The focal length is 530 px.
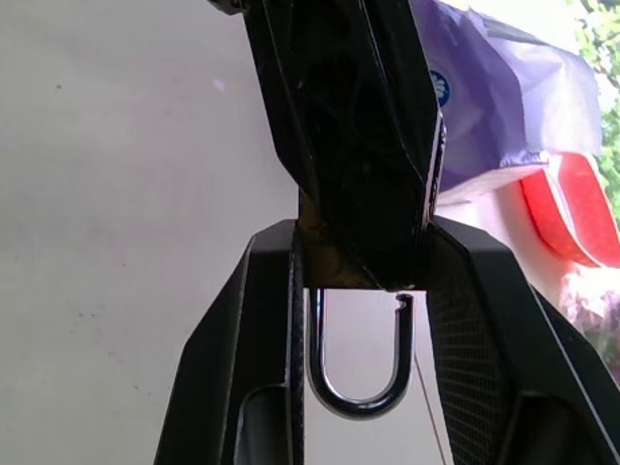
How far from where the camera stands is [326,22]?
8.9 centimetres

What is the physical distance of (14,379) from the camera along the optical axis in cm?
14.2

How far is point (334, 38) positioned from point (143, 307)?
12.1 cm

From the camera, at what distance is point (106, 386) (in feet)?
0.52

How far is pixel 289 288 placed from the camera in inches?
2.91

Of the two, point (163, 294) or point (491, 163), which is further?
point (491, 163)

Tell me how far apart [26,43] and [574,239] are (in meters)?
0.36

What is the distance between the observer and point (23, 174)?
16.3 centimetres

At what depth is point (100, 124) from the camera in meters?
0.19

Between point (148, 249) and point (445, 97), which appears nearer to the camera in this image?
point (148, 249)

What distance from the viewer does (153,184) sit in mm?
197

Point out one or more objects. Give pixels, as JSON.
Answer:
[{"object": "silvery shackle", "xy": [358, 386]}]

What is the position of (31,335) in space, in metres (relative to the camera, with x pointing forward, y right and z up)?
(0.149, -0.080, -0.030)

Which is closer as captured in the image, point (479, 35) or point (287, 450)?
point (287, 450)

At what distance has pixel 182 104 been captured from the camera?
22.2 centimetres

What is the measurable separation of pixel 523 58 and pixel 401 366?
0.25 meters

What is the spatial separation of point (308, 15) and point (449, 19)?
0.23 meters

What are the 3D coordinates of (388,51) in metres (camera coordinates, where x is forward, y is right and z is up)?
(0.089, 0.013, 0.030)
